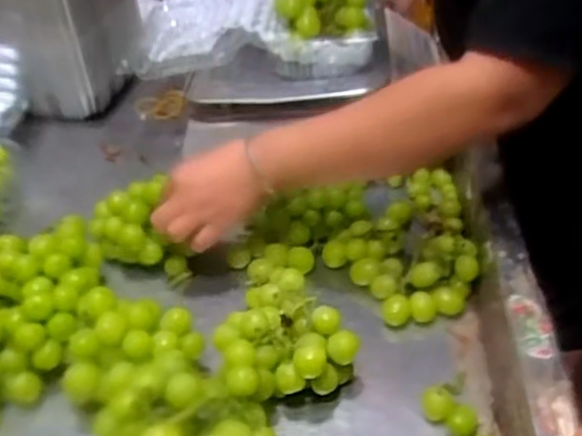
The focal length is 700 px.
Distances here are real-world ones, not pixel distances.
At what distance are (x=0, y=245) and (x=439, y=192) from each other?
0.469 meters

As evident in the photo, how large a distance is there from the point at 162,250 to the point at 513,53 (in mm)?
392

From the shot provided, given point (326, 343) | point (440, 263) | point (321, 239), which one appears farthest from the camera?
point (321, 239)

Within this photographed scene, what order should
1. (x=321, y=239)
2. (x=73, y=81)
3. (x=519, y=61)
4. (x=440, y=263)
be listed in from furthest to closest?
(x=73, y=81) > (x=321, y=239) > (x=440, y=263) > (x=519, y=61)

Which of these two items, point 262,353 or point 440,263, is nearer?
point 262,353

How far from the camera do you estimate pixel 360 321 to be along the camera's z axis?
690 mm

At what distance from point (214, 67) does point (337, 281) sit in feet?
0.999

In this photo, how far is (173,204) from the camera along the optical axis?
2.219ft

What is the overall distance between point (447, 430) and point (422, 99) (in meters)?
0.273

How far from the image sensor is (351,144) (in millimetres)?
613

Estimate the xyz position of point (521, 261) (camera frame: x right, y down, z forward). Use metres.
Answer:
(0.205, 0.039, 0.613)

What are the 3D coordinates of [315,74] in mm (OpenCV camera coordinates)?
(31, -174, 849)

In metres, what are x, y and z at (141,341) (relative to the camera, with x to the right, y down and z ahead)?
(-0.123, 0.103, 0.589)

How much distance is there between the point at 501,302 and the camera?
57.8 centimetres

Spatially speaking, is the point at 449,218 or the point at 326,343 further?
the point at 449,218

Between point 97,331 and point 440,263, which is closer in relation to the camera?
point 97,331

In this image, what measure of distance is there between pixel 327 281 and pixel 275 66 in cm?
28.2

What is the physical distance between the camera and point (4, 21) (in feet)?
2.792

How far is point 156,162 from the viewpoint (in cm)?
90.4

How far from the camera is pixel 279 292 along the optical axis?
629mm

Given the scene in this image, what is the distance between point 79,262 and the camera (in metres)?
0.664

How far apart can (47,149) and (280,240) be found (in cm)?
37.7

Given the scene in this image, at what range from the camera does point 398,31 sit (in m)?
0.974
